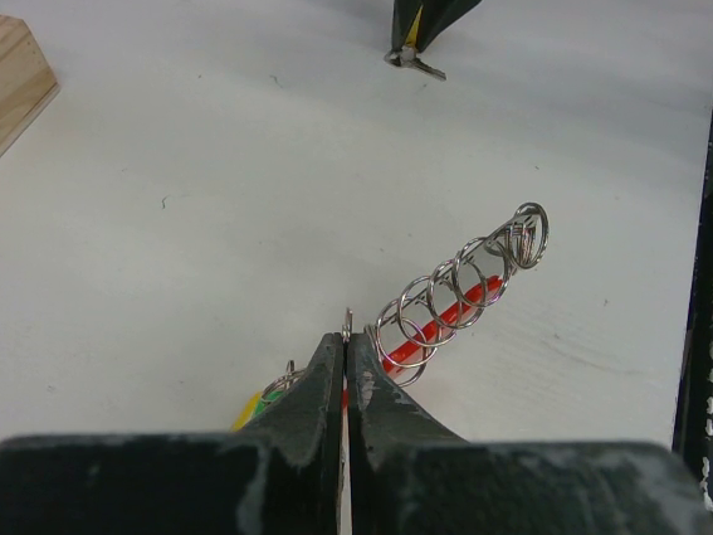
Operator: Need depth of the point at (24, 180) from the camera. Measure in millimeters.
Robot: 307 millimeters.
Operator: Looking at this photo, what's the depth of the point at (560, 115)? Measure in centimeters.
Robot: 36.2 centimeters.
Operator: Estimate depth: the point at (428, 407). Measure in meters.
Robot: 0.235 meters.
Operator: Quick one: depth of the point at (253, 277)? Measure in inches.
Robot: 10.7 inches.
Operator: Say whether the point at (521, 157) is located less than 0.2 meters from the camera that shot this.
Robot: No.
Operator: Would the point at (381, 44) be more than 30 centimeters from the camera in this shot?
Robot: Yes.
